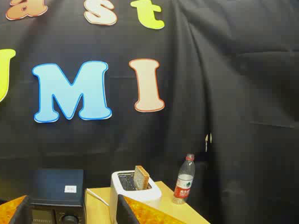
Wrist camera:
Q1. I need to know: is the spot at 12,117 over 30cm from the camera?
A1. Yes.

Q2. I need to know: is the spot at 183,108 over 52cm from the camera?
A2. Yes.

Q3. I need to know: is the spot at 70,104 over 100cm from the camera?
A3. No.

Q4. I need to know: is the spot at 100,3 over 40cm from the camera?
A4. Yes.

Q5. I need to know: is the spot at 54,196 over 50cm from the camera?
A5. No.

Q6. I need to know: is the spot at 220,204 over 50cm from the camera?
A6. Yes.

